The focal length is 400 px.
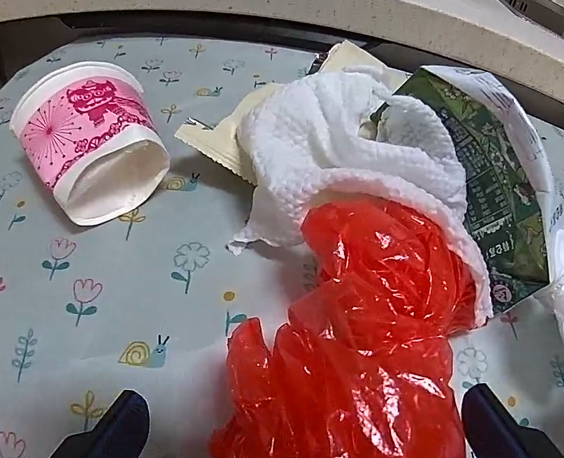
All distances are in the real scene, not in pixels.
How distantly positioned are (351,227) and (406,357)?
51 millimetres

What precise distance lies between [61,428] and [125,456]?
0.197 feet

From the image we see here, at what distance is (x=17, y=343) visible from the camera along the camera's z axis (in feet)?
0.473

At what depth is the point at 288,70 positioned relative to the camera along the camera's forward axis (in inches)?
12.06

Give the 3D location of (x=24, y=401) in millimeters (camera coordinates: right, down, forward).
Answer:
(-107, 66, 128)

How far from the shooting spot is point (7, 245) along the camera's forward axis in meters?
0.176

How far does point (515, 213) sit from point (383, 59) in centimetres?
23.0

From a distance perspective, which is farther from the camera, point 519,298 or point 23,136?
point 23,136

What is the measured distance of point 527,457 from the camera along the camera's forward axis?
0.066 metres

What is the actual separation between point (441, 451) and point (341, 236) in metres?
0.075

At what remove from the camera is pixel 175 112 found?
0.257m

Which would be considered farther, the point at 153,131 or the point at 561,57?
the point at 561,57

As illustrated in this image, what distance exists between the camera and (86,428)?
0.126m

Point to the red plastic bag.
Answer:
(347, 425)

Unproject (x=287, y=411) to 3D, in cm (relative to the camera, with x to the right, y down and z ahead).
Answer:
(0.1, 4.2, 8.6)

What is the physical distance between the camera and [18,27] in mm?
311

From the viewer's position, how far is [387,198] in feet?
0.480

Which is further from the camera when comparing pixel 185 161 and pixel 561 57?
pixel 561 57
